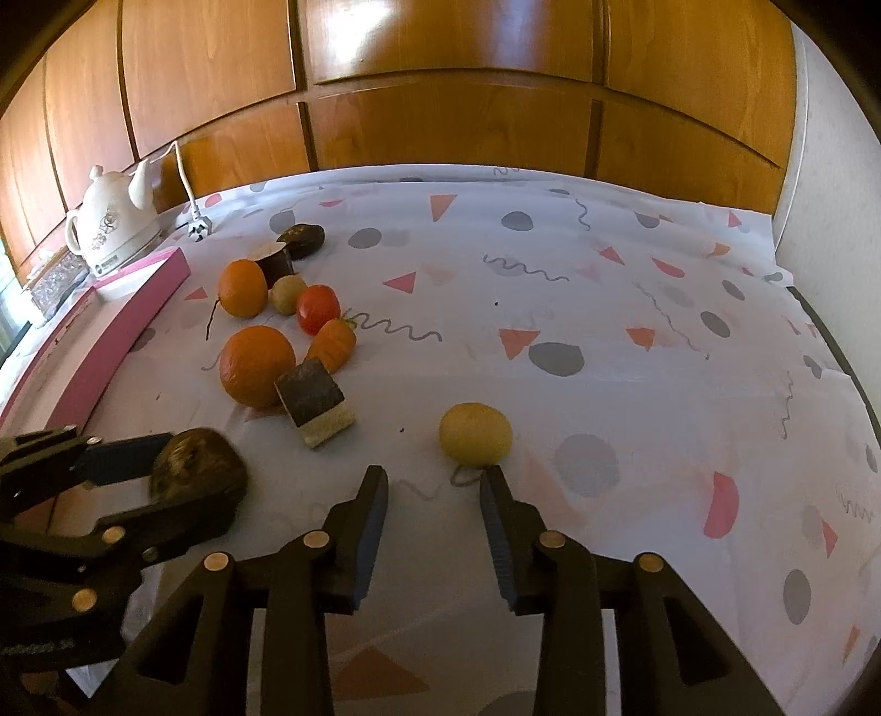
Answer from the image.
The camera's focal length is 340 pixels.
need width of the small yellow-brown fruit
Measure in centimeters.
2.8

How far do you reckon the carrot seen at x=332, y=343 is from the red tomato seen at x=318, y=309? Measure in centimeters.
3.1

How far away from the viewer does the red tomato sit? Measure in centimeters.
18.1

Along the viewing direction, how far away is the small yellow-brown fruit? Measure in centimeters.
12.2

